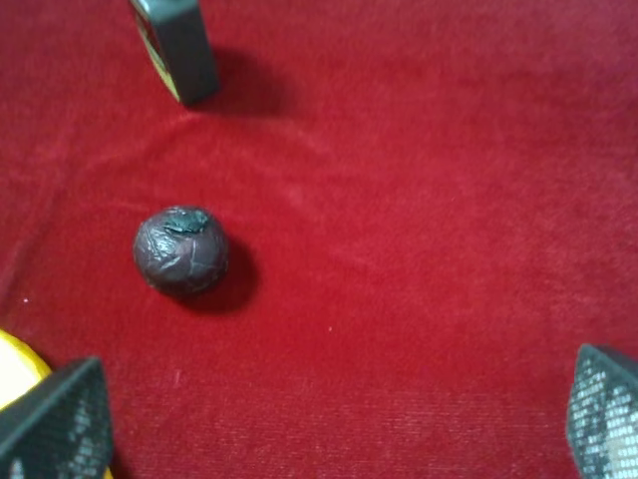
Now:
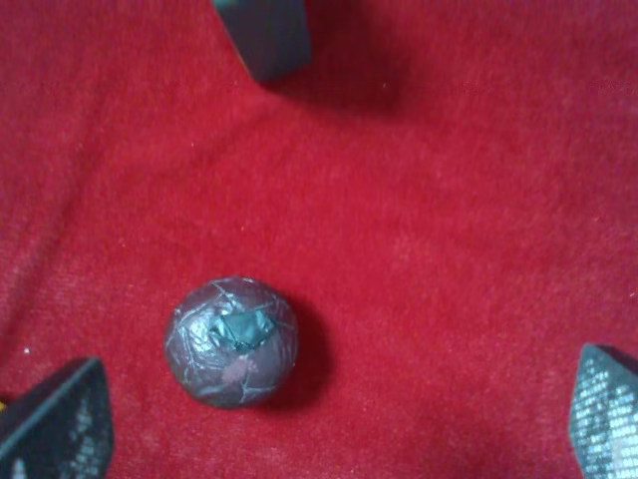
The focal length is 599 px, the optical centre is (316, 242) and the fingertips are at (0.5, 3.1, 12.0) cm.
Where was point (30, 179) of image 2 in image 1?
[28, 184]
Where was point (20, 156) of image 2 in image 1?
[21, 170]
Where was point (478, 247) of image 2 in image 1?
[347, 185]
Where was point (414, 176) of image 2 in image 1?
[297, 148]
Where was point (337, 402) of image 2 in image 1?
[264, 301]
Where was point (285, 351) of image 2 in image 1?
[218, 239]
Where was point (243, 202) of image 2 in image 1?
[182, 179]
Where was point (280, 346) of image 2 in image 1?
[214, 235]
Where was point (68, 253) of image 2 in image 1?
[58, 229]
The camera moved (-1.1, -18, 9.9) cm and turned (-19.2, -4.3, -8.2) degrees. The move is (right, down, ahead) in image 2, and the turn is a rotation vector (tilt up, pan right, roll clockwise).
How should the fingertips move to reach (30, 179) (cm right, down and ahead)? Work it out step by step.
Match in image 1: (28, 184)
Lens distortion: small
Without the rotation = (28, 184) rotated by (19.2, 4.3, 8.2) degrees = (82, -70)
Parallax in y = -70 - 179 = -249 px
Pixels from centre = -70 - 242 = -312 px
Depth = (focal length * move down - pixels from centre * move ahead) / parallax = (599 * (-18) - (-312) * 9.9) / (-249) = (-10782 - (-3088.8)) / (-249) = -7693.2 / (-249) = 30.9 cm
Right of the camera ~ -14.6 cm
Down from the camera ~ -3.3 cm
Offset = (right, down, depth) - fingertips = (-14.6, -3.3, 30.9) - (0.5, 3.1, 12.0) = (-15.1, -6.4, 18.9) cm
If I closed now, would that point be between the fingertips? no
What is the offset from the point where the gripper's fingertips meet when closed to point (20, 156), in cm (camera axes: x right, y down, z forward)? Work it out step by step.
Match in image 1: (21, 170)
Lens distortion: small
Without the rotation = (21, 170) rotated by (19.2, 4.3, 8.2) degrees = (74, -87)
Parallax in y = -87 - 156 = -243 px
Pixels from centre = -87 - 242 = -329 px
Depth = (focal length * move down - pixels from centre * move ahead) / parallax = (599 * (-18) - (-329) * 9.9) / (-243) = (-10782 - (-3257.1)) / (-243) = -7524.9 / (-243) = 31.0 cm
Right of the camera ~ -15.1 cm
Down from the camera ~ -4.4 cm
Offset = (right, down, depth) - fingertips = (-15.1, -4.4, 31.0) - (0.5, 3.1, 12.0) = (-15.6, -7.5, 19.0) cm
If I closed now, would that point be between the fingertips? no
